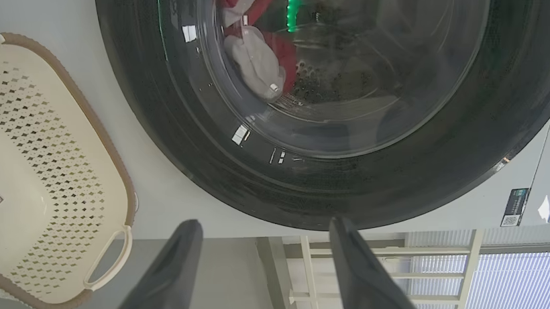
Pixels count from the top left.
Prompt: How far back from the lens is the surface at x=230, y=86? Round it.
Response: The camera is 17 in from the surface at x=230, y=86.

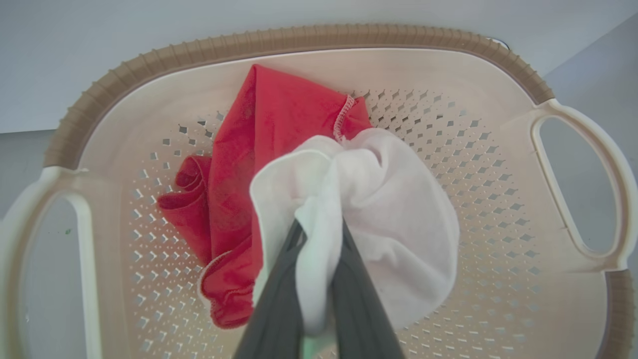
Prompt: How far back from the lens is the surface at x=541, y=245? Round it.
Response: The camera is 6 in from the surface at x=541, y=245.

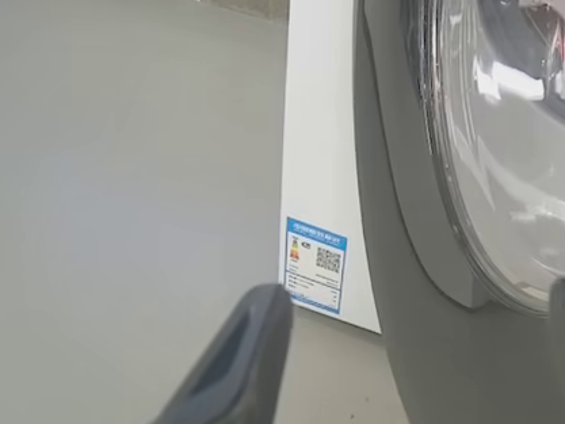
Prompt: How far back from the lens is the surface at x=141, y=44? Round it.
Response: The camera is 48 in from the surface at x=141, y=44.

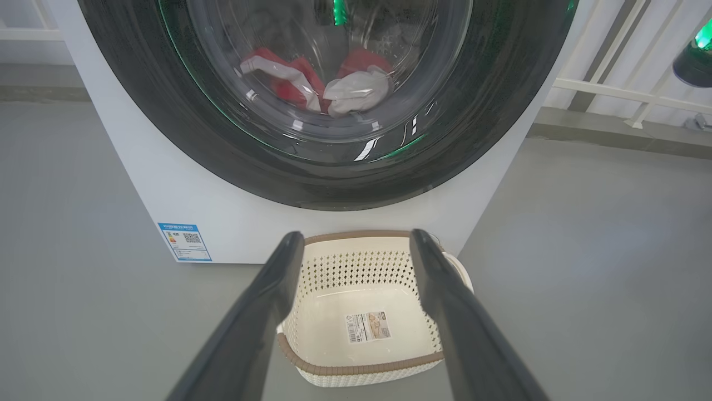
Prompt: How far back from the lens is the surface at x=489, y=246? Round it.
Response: The camera is 27 in from the surface at x=489, y=246.

